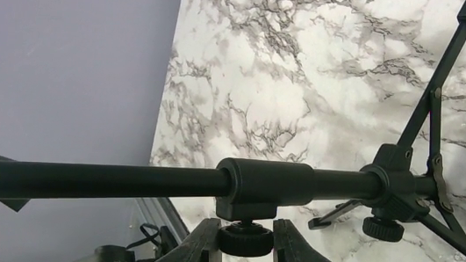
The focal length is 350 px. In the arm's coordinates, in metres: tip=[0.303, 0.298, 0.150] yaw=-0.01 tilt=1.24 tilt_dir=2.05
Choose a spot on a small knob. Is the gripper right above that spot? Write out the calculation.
Small knob: at (384, 229)
Where the gripper would land: (364, 224)
Gap right in the picture ≈ 0.013 m
Gap up in the picture ≈ -0.003 m
Picture right, in the arm's axes = (cos(yaw), sin(yaw)) = (cos(-0.01), sin(-0.01)) = (1.000, -0.010)
Picture up, in the arm's axes = (-sin(yaw), cos(yaw)) = (0.010, 1.000)
Move = gap right * picture right + gap up * picture up = 0.013 * (1.000, -0.010) + (-0.003) * (0.010, 1.000) = (0.013, -0.003) m
New position = tip + move = (0.303, 0.298) + (0.013, -0.003) = (0.316, 0.295) m
Distance to move = sqrt(0.013^2 + (-0.003)^2) = 0.013 m
Lined up (within 0.02 m)? 0.013 < 0.02, so yes
